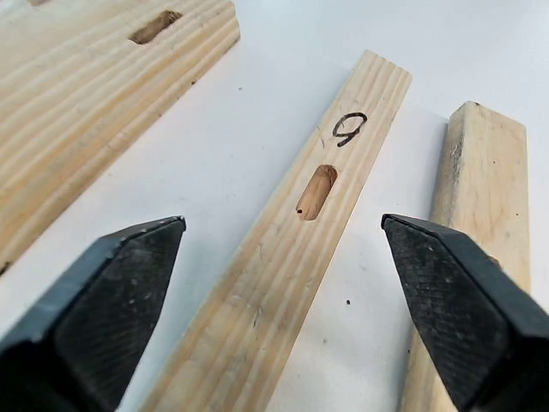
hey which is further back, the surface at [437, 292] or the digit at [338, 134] digit at [338, 134]
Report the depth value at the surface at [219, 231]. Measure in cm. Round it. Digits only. 12
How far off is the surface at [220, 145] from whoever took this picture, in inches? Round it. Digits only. 6
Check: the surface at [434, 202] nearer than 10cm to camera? Nope
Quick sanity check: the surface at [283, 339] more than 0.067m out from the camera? Yep
